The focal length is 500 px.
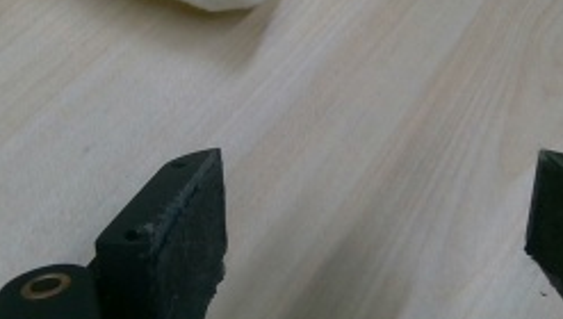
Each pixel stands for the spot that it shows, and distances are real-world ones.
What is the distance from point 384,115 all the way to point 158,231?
9.7 centimetres

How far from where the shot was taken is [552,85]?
16.4 cm

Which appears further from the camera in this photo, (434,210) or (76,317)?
(434,210)

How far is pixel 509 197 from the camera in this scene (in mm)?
147

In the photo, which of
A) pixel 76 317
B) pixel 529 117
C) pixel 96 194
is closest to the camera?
pixel 76 317

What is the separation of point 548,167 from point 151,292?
0.240 ft

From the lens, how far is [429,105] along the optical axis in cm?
15.6

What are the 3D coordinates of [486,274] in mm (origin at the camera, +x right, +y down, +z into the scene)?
(59, 33, 138)

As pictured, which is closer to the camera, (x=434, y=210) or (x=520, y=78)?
(x=434, y=210)

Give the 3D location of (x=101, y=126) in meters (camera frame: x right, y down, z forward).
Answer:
(-0.049, -0.009, 0.142)

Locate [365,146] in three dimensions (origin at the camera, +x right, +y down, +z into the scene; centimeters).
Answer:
(2.6, -0.4, 14.8)

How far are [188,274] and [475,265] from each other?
9.2 centimetres

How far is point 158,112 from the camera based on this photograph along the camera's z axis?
145 mm

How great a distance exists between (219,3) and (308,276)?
0.080m

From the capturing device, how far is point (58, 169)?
137 millimetres

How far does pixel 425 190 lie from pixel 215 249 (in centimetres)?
7.5

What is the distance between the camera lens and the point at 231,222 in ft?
0.447

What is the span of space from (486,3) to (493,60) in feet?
0.081

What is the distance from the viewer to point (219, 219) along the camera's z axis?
97 mm

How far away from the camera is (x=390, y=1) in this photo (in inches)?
6.66

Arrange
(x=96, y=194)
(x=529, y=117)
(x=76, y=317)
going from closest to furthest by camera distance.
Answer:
1. (x=76, y=317)
2. (x=96, y=194)
3. (x=529, y=117)

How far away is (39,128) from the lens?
140 millimetres
